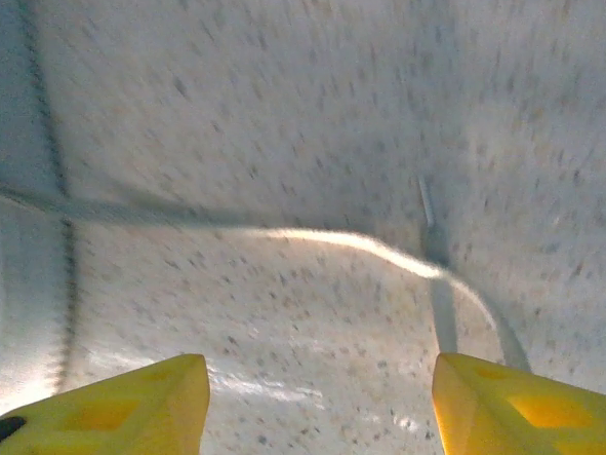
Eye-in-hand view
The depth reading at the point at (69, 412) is 7 centimetres.
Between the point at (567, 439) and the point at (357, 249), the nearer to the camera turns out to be the point at (567, 439).
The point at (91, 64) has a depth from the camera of 15 centimetres.
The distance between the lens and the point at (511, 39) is 14 centimetres.
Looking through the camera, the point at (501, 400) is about 7 centimetres away.
